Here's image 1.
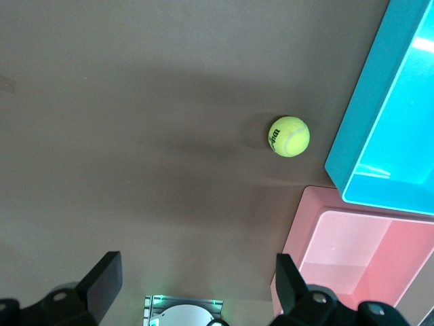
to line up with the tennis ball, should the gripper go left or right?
Right
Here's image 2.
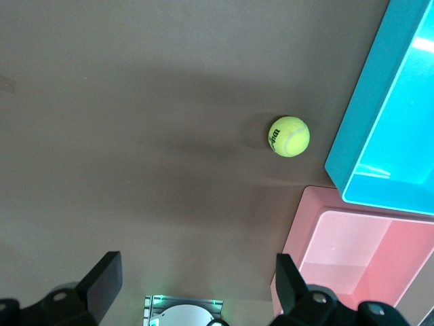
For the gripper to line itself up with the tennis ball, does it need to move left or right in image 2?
Right
